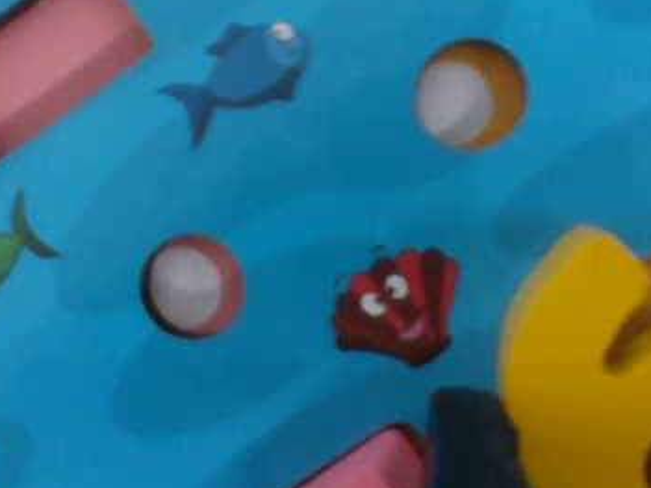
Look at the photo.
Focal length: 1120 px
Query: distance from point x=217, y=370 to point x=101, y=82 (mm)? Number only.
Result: 38
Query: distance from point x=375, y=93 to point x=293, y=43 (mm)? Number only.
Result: 11
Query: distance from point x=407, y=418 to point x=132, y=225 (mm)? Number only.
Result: 39
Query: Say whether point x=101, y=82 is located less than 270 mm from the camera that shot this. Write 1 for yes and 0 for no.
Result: 1
